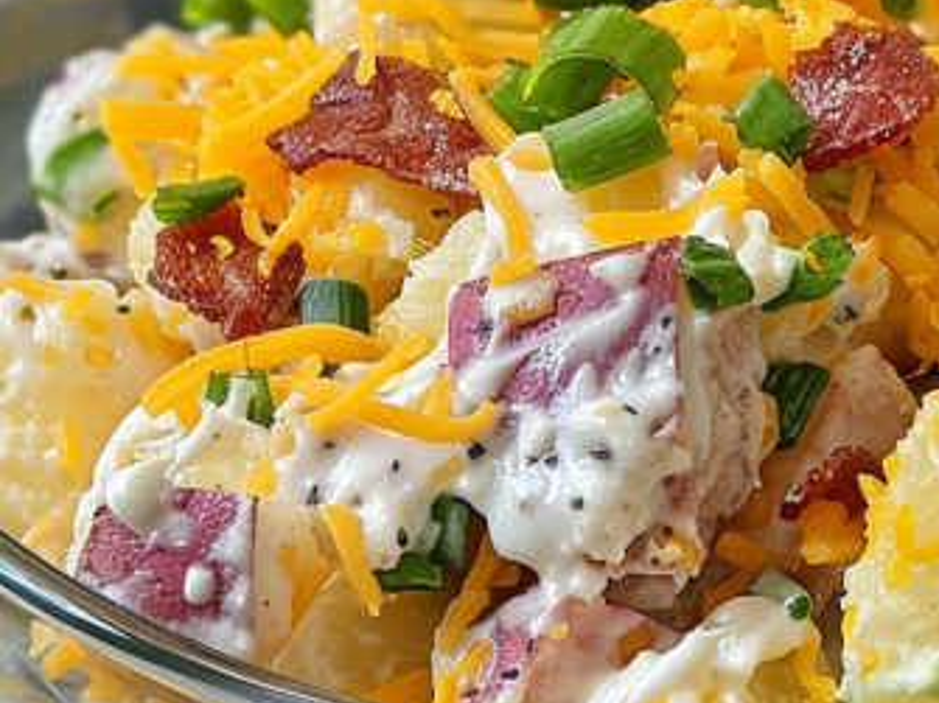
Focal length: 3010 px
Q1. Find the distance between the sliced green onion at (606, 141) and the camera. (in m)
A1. 0.329 m.

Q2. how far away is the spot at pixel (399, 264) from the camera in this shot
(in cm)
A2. 34.3 cm.

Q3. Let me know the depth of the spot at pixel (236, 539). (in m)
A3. 0.317 m.

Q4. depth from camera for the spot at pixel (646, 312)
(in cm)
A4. 31.7 cm.

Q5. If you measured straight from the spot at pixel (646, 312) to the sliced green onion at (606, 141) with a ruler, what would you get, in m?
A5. 0.023 m.

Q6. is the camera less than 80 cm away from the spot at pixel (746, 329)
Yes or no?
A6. Yes.

